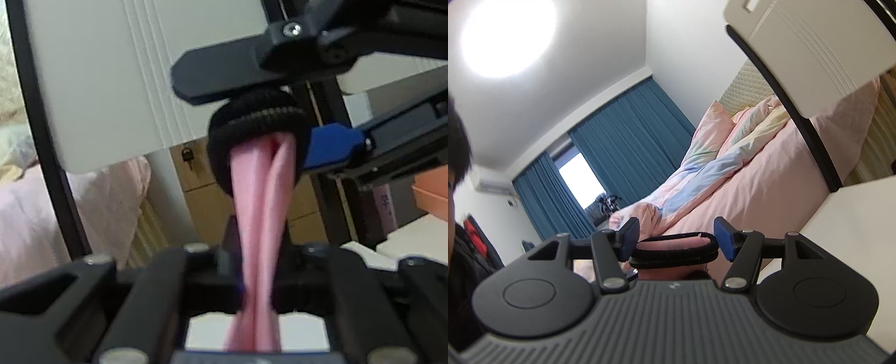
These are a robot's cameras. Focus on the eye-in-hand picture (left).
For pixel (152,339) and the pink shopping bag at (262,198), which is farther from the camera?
pink shopping bag at (262,198)

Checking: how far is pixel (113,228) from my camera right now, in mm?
804

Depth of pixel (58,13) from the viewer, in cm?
51.0

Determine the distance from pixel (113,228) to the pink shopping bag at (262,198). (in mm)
721

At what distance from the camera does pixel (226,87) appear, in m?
0.130

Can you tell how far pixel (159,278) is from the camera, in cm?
9.3

